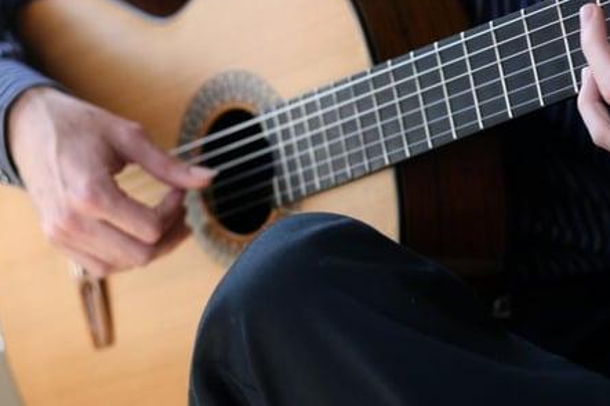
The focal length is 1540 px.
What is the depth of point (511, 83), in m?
0.94
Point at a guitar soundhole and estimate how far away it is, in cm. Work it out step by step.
Location: (239, 173)
Endpoints: (235, 109), (243, 234)
Span in pixels = sqrt((243 - 235)^2 + (234 - 109)^2) = 125 px
Real span: about 9.1 cm
Depth = focal length * real span / span in pixels = 1540 * 9.1 / 125 = 112.1 cm
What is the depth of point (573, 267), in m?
1.08
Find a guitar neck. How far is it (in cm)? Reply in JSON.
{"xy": [526, 55], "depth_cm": 93.0}
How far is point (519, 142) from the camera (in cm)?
107.7
